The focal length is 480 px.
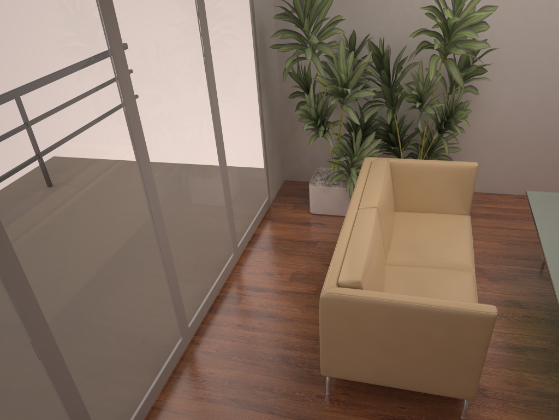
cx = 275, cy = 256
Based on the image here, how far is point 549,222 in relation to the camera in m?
3.33

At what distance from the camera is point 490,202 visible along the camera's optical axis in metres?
4.72

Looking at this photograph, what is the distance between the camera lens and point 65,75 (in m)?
1.97

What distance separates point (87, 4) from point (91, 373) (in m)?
1.66

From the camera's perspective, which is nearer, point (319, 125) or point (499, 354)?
point (499, 354)

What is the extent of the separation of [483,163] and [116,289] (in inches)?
150

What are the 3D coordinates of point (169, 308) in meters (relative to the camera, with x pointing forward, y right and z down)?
(3.05, -0.68, 0.32)

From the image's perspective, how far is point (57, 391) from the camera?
2105mm

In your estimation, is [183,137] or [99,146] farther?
[183,137]

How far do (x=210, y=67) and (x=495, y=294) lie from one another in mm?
2625

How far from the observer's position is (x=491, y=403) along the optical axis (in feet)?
9.26

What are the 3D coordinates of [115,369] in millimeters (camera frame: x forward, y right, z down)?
(2536, -845, 591)

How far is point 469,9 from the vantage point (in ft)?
11.3

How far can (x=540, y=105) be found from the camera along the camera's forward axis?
14.1ft

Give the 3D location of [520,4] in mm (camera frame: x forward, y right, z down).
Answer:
(3927, 1994, -2052)

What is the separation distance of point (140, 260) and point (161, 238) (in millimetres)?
239

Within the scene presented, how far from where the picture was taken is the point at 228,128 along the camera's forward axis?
369cm

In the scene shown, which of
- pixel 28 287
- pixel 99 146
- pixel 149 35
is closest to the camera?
pixel 28 287

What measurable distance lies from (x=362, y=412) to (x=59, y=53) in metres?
2.38

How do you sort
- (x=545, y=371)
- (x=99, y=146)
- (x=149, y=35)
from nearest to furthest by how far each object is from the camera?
(x=99, y=146) < (x=149, y=35) < (x=545, y=371)

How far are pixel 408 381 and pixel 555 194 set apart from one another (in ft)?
6.72

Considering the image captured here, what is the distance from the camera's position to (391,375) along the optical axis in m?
2.70
